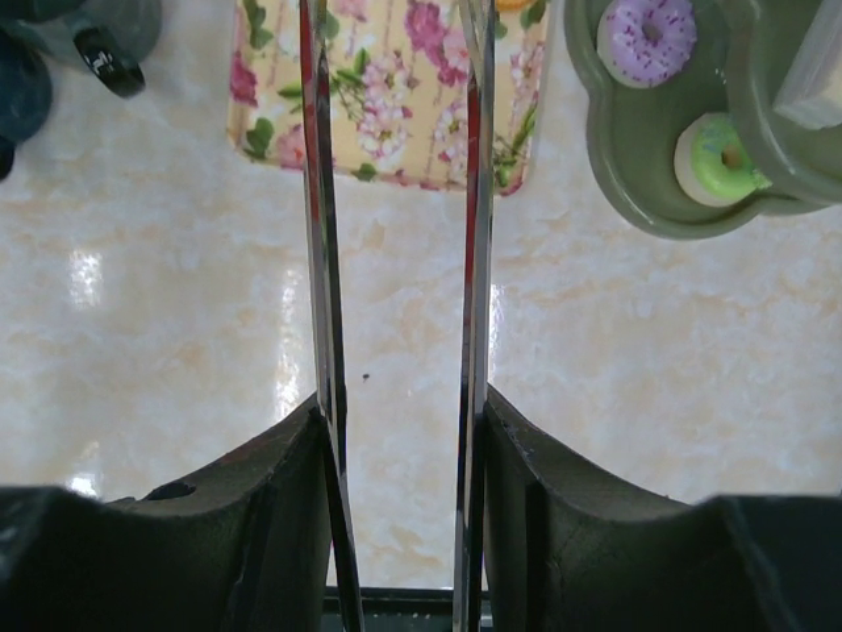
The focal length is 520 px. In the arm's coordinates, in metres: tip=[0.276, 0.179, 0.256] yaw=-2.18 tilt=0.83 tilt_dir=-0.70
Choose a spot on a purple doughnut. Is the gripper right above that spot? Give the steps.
Purple doughnut: pixel (647, 36)
Where the gripper would land: (381, 332)
Offset right in the picture ≈ 0.187 m
Offset up in the picture ≈ 0.214 m
Picture right, in the arm's axes = (cos(yaw), sin(yaw)) = (cos(-2.18), sin(-2.18)) = (-0.572, -0.820)
Picture up, in the arm's axes = (-sin(yaw), cos(yaw)) = (0.820, -0.572)
Move = offset right * picture right + offset up * picture up = 0.187 * (-0.572, -0.820) + 0.214 * (0.820, -0.572) = (0.069, -0.276) m
Goal = tip + move = (0.276, 0.179) + (0.069, -0.276) = (0.345, -0.097) m
Distance to move = sqrt(0.069^2 + (-0.276)^2) = 0.284 m
Lined up (within 0.02 m)? 0.284 >= 0.02, so no
